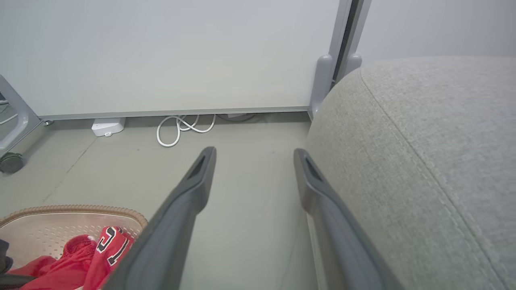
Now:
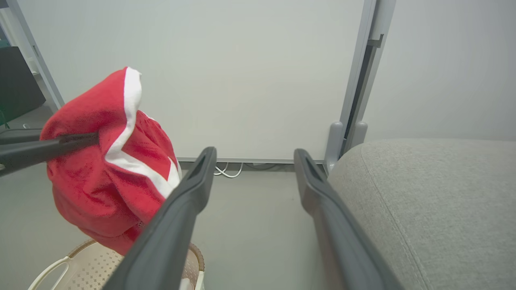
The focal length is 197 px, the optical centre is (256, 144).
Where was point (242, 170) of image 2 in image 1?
[214, 123]
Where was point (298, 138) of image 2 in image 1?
[279, 80]
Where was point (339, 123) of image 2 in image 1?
[328, 56]
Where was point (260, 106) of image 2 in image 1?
[228, 36]
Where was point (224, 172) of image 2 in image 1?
[194, 127]
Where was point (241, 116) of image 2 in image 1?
[205, 52]
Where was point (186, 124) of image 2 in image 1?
[136, 67]
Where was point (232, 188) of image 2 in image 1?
[204, 144]
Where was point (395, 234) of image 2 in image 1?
[424, 185]
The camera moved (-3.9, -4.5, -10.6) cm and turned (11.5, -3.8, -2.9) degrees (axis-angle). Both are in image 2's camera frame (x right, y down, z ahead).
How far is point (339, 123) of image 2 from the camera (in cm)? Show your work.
Match in image 1: (328, 56)
Lens distortion: small
With the camera's turn undone = (328, 56) rotated by (-11.5, 3.8, 2.9) degrees = (341, 102)
Disparity in y = 102 - 123 = -21 px
Pixels from centre = 102 - 144 = -42 px
Depth = (focal length × move down - pixels from centre × move ahead) / disparity = (197 × (-4.5) - (-42) × (-10.6)) / (-21) = (-886.5 - 445.2) / (-21) = -1331.7 / (-21) = 63.4 cm
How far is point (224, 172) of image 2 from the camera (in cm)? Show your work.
Match in image 1: (194, 127)
Lens distortion: small
With the camera's turn undone = (194, 127) rotated by (-11.5, 3.8, 2.9) degrees = (208, 164)
Disparity in x = 208 - 224 = -16 px
Pixels from centre = 208 - 256 = -48 px
Depth = (focal length × move right - pixels from centre × move ahead) / disparity = (197 × (-3.9) - (-48) × (-10.6)) / (-16) = (-768.3 - 508.8) / (-16) = -1277.1 / (-16) = 79.8 cm
